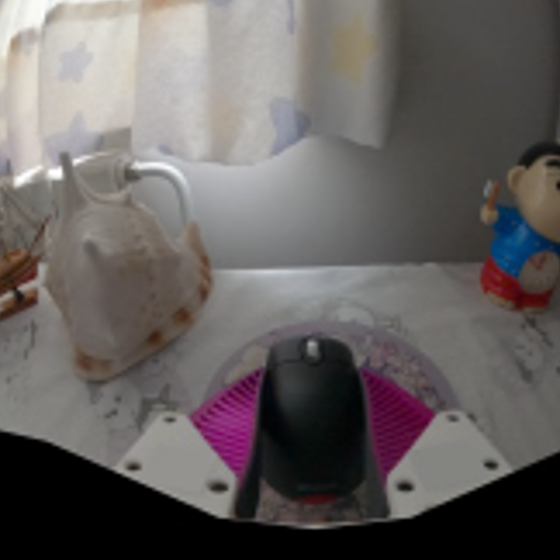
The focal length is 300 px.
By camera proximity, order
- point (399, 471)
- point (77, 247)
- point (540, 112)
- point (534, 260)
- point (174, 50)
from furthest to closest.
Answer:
point (540, 112)
point (174, 50)
point (534, 260)
point (77, 247)
point (399, 471)

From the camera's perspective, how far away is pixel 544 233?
0.780ft

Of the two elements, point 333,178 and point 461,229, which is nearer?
point 333,178

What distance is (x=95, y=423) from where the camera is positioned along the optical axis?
205mm

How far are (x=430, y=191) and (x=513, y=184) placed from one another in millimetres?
300

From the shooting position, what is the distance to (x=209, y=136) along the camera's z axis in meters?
0.410

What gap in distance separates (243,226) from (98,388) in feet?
1.445

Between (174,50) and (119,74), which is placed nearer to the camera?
(174,50)

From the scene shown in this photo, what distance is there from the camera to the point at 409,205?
0.575 meters

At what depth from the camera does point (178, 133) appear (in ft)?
1.381

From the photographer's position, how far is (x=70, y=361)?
0.831 feet

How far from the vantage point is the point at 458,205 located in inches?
22.38

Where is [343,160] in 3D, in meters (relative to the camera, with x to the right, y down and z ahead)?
(0.117, -0.222, 0.525)

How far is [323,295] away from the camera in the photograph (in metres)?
0.349

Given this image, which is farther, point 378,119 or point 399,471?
point 378,119

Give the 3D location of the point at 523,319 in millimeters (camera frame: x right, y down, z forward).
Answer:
(310, 60, 294)

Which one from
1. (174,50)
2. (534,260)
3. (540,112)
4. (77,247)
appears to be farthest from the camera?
(540,112)

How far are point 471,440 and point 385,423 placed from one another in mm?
35

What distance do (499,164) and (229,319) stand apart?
635 millimetres

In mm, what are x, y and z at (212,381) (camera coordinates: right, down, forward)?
(-61, 91, 255)

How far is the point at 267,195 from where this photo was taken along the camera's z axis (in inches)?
22.39

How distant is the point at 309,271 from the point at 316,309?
2.72 inches

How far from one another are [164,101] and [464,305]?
20.39 inches
